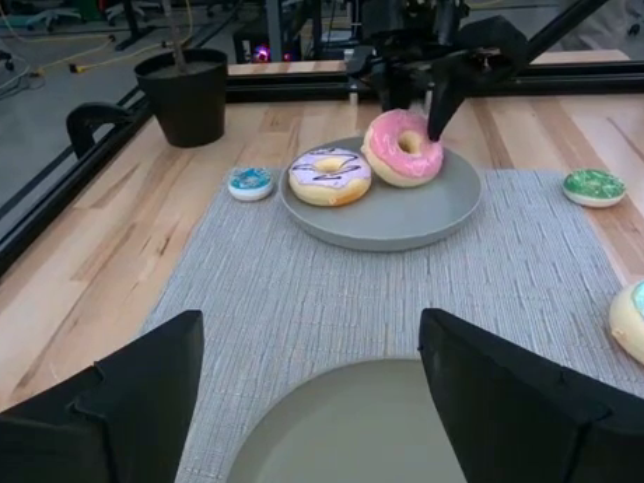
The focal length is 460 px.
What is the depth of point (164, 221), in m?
0.474
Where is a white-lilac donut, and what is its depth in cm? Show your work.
Location: (331, 172)
Opposite edges: (289, 177), (370, 177)
Size in pixels = 370 - 289 = 81 px
True size ≈ 8.1 cm
Distance = focal length * true size / size in pixels = 460 * 8.1 / 81 = 46.0 cm
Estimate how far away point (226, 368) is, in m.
0.321
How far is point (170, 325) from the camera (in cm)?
9.5
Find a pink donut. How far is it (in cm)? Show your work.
Location: (405, 157)
Opposite edges: (382, 115), (422, 182)
Size in pixels = sqrt((422 - 382)^2 + (182 - 115)^2) = 78 px
True size ≈ 8.1 cm
Distance = focal length * true size / size in pixels = 460 * 8.1 / 78 = 47.8 cm
